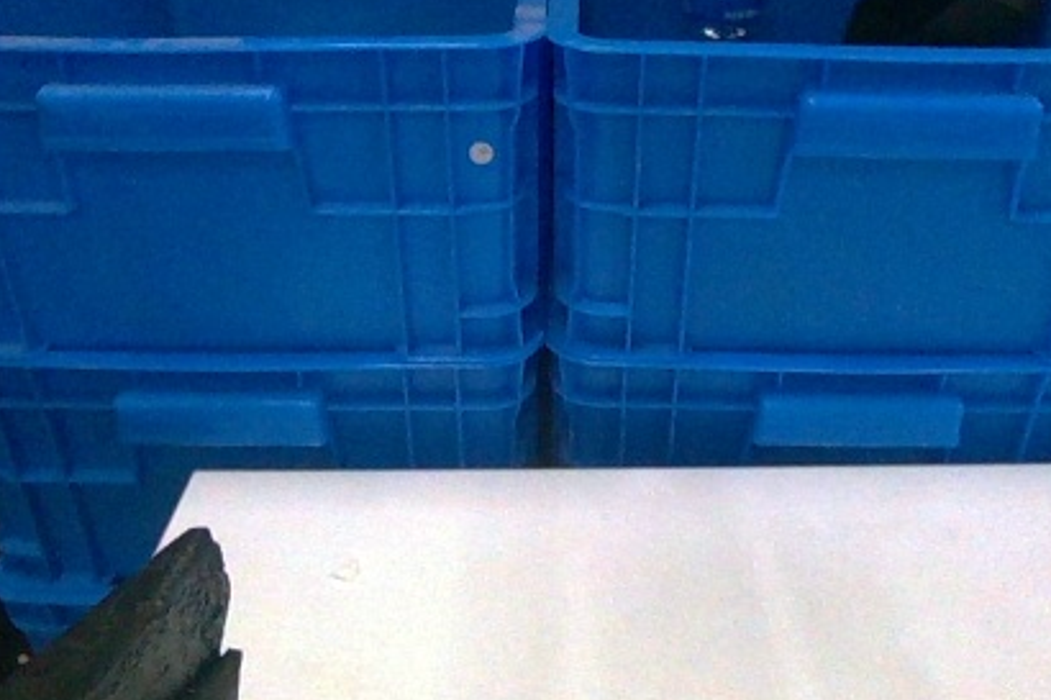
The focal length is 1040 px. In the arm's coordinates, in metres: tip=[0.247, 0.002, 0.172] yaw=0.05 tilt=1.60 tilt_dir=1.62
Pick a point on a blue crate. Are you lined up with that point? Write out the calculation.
Blue crate: at (165, 129)
Where the gripper would land if lowered vertically: below the image
Gap right in the image ≈ -0.174 m
Gap up in the image ≈ 0.340 m
Image right, in the arm's axes = (cos(yaw), sin(yaw)) = (cos(0.05), sin(0.05)) = (0.999, 0.050)
Image up, in the arm's axes = (-sin(yaw), cos(yaw)) = (-0.050, 0.999)
Move = gap right × image right + gap up × image up = -0.174 × (0.999, 0.050) + 0.340 × (-0.050, 0.999) = (-0.191, 0.331) m
Goal = tip + move = (0.247, 0.002) + (-0.191, 0.331) = (0.056, 0.333) m
Distance to move = √((-0.191)² + 0.331²) = 0.382 m
Lined up (within 0.02 m)? 0.382 ≥ 0.02, so no
